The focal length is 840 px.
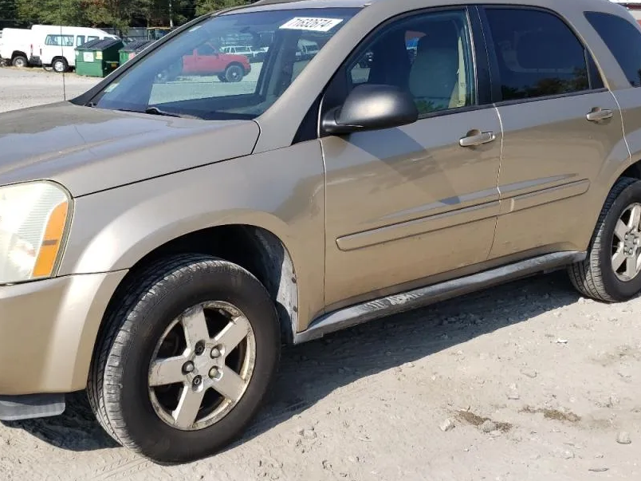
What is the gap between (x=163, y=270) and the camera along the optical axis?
123 inches

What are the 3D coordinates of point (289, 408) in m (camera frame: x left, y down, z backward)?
(0.14, 0.76, -3.86)

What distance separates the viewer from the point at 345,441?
3.57 metres

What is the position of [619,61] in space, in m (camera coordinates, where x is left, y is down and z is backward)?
(-1.81, -1.08, -5.20)

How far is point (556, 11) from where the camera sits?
4.90m

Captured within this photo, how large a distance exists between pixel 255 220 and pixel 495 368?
1.70 metres

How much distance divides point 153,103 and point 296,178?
1.02 m

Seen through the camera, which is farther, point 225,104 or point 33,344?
point 225,104

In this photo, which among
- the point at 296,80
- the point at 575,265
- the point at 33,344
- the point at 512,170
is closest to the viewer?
the point at 33,344

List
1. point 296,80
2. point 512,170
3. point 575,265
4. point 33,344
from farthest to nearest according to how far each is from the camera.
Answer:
point 575,265 > point 512,170 > point 296,80 > point 33,344

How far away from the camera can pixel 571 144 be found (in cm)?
470

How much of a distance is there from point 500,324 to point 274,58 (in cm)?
212

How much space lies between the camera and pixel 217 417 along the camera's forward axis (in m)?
3.36

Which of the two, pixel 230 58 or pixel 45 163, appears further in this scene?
pixel 230 58

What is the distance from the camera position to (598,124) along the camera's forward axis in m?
4.88

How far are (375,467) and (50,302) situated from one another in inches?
56.1

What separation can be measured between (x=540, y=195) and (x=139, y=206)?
2.38 metres

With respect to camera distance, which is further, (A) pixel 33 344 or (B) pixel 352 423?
(B) pixel 352 423

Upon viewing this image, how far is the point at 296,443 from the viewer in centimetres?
353

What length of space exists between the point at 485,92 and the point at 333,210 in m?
1.22

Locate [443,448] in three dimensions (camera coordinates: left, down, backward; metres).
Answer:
(-0.50, 0.86, -3.54)

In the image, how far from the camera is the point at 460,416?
3.83 metres

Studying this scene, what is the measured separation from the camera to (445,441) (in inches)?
142
